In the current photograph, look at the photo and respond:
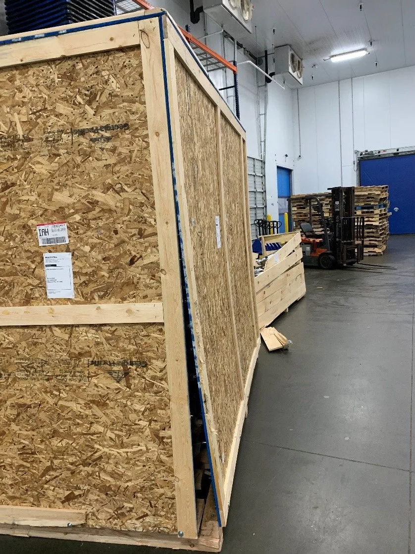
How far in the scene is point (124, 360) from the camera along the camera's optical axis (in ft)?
6.63

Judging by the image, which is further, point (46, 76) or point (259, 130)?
point (259, 130)

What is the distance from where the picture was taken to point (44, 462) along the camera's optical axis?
2.19 metres

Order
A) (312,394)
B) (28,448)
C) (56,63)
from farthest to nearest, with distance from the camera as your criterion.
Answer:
(312,394) → (28,448) → (56,63)

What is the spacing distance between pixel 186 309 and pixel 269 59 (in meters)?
15.1

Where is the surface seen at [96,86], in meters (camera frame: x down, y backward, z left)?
(-0.92, -1.85, 0.54)

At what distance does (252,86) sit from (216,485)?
1441 cm

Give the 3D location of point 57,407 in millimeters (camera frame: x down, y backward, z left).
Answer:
(729, -2139, 838)

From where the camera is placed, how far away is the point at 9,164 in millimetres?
2006

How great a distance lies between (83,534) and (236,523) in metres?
0.88

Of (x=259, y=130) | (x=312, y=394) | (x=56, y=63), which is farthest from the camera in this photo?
(x=259, y=130)

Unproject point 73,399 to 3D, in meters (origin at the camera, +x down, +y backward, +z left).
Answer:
(0.67, -2.11, 0.74)

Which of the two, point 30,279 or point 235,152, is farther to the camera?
point 235,152

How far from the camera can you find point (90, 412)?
6.91 feet

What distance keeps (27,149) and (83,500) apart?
194cm

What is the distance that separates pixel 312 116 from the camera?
59.1 ft

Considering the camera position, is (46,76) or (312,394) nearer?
(46,76)

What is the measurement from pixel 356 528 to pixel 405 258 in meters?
10.9

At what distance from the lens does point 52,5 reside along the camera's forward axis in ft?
8.35

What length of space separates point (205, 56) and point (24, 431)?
9.44m

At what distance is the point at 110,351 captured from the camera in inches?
79.9

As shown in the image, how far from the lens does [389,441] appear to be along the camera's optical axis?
2.96m

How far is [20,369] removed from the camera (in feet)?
7.05
